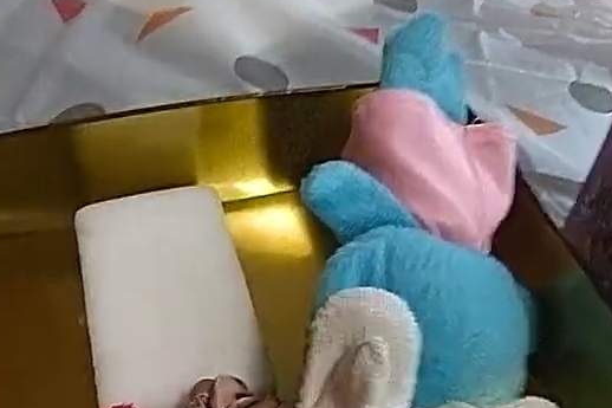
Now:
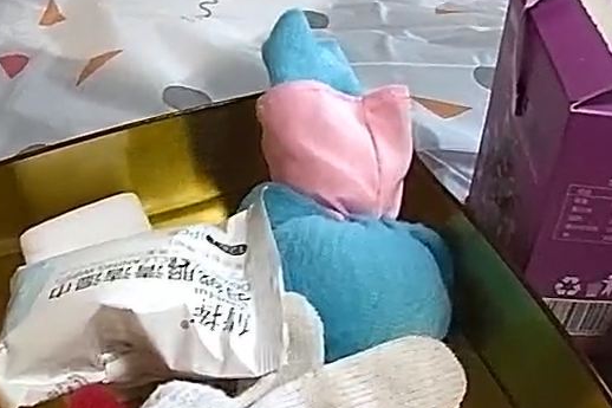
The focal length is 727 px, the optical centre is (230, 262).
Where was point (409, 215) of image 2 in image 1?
[505, 249]
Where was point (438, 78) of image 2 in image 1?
[532, 87]
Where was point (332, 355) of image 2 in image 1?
out of view
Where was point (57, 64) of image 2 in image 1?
[116, 14]
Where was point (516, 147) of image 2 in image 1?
out of view
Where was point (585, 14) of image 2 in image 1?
out of view
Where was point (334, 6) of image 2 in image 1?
out of view
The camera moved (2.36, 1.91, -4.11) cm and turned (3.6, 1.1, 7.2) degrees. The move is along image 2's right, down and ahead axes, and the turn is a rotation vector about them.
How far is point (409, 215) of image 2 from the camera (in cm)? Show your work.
Match in image 1: (505, 249)
Lens distortion: too large to triangulate
Depth by eye ≈ 30.4 cm
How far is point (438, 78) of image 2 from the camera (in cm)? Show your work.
Match in image 1: (532, 87)
Lens distortion: too large to triangulate
Depth by eye ≈ 43.8 cm
